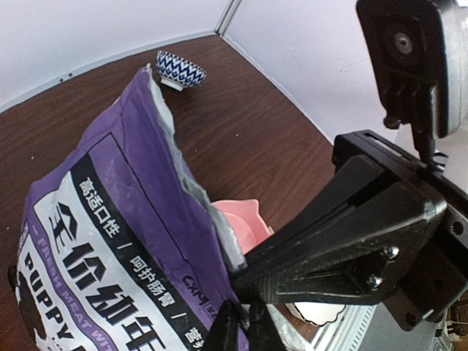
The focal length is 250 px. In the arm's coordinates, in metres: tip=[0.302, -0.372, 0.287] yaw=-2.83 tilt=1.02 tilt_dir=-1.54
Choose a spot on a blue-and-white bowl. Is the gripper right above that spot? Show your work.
Blue-and-white bowl: pixel (179, 73)
Spot straight below the gripper: (162, 309)
Offset right in the picture ≈ -0.045 m, after correcting for the viewing angle (in raw pixels, the point is right of the landing spot)
Offset up in the picture ≈ 0.394 m
Picture right, in the arm's axes = (cos(yaw), sin(yaw)) = (cos(-2.83), sin(-2.83)) = (-0.952, -0.307)
Picture up, in the arm's axes = (-sin(yaw), cos(yaw)) = (0.307, -0.952)
Move = offset right × picture right + offset up × picture up = -0.045 × (-0.952, -0.307) + 0.394 × (0.307, -0.952) = (0.164, -0.361) m
Goal = tip + move = (0.302, -0.372) + (0.164, -0.361) = (0.466, -0.733) m
Distance to move = √(0.164² + (-0.361)²) = 0.397 m
Lined up (within 0.02 m)? 0.397 ≥ 0.02, so no
